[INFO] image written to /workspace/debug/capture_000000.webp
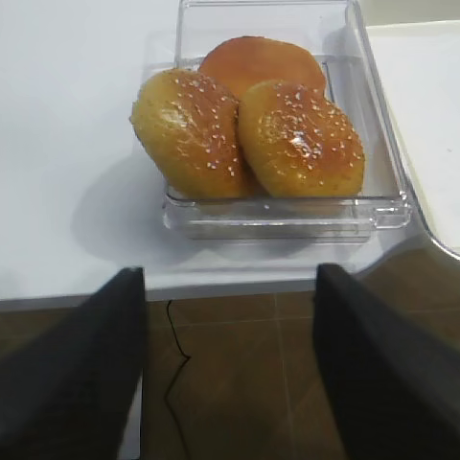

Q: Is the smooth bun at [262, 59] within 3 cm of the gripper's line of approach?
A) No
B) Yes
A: A) No
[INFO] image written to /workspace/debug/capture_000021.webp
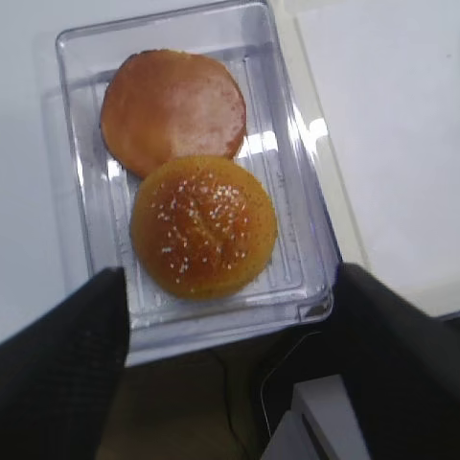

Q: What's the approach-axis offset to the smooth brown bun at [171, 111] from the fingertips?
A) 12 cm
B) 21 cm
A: B) 21 cm
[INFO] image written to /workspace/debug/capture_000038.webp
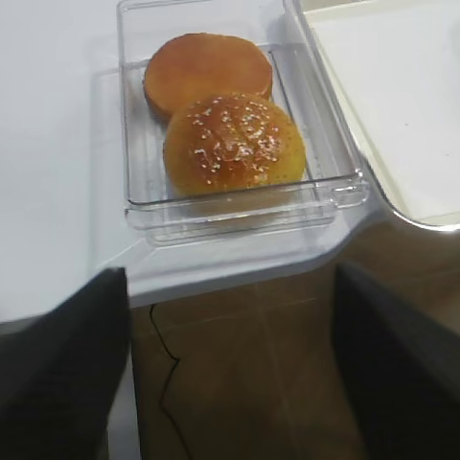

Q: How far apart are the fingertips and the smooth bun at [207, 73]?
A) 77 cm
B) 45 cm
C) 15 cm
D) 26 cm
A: D) 26 cm
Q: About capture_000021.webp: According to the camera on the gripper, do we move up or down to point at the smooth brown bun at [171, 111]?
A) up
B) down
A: A) up
